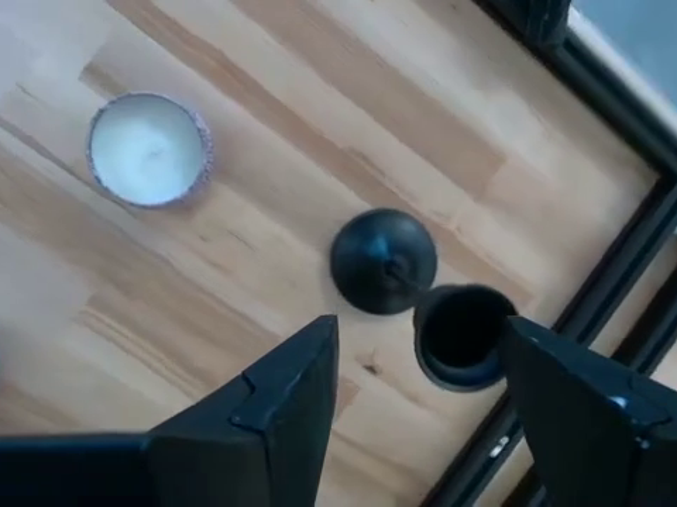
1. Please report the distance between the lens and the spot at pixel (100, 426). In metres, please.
0.299 m.
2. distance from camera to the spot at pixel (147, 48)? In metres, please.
0.272 m.
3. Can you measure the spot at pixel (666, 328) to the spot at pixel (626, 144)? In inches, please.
5.4 in.
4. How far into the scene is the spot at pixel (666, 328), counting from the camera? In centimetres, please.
30.6 cm.
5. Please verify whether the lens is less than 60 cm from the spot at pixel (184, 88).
Yes.
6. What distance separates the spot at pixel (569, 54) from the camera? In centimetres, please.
27.3 cm.
